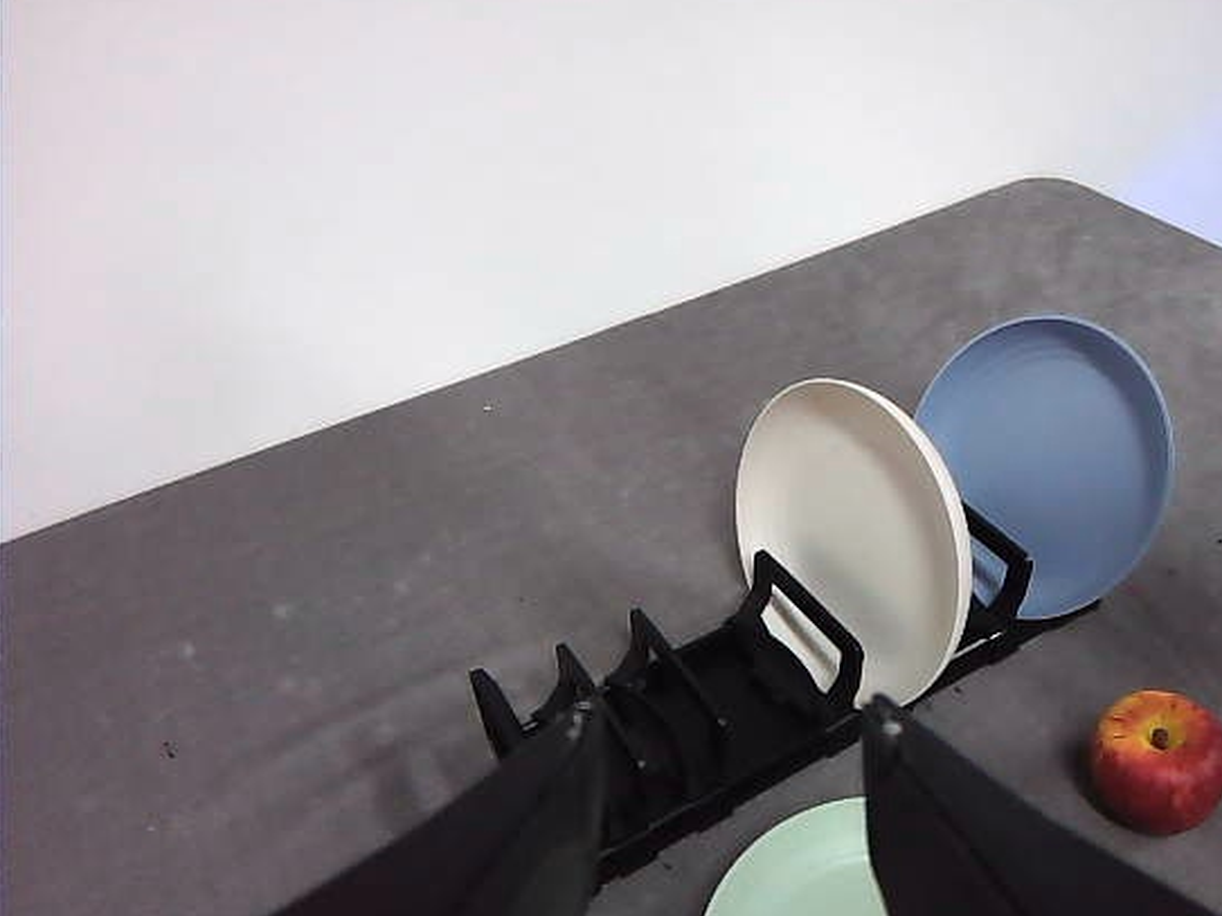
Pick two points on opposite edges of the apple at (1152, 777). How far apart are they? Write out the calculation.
True size ≈ 7.7 cm
Opposite edges: (1133, 827), (1185, 697)
Apparent size = √((1185 - 1133)² + (827 - 697)²) = 140 px
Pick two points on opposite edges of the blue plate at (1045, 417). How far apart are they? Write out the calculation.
True size ≈ 18.5 cm
Opposite edges: (997, 326), (1127, 573)
Apparent size = √((1127 - 997)² + (573 - 326)²) = 279 px
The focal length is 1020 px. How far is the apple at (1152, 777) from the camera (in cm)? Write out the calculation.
Distance = focal length · true size / apparent size = 1020 · 7.7 / 140 = 56.1 cm
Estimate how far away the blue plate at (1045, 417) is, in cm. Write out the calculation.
Distance = focal length · true size / apparent size = 1020 · 18.5 / 279 = 67.6 cm
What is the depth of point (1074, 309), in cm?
97.5
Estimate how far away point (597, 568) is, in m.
0.749
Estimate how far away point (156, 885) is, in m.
0.575
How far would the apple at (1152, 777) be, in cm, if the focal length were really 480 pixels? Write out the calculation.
Distance = focal length · true size / apparent size = 480 · 7.7 / 140 = 26.4 cm
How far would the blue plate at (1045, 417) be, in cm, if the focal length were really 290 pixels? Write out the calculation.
Distance = focal length · true size / apparent size = 290 · 18.5 / 279 = 19.2 cm
